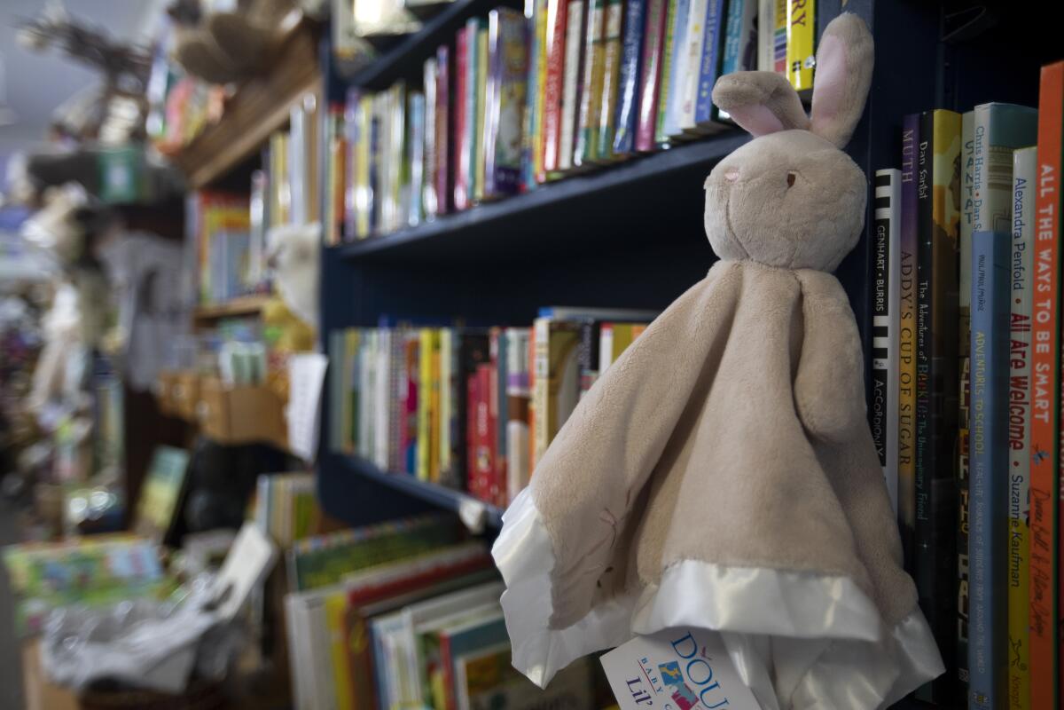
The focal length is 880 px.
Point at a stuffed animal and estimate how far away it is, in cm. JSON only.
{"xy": [296, 267], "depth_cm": 150.1}
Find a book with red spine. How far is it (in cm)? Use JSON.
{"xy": [462, 121], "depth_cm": 111.3}
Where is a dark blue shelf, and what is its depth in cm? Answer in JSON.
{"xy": [559, 207], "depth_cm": 98.9}
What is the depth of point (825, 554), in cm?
60.6
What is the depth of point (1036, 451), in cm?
66.2
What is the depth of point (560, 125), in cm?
92.9
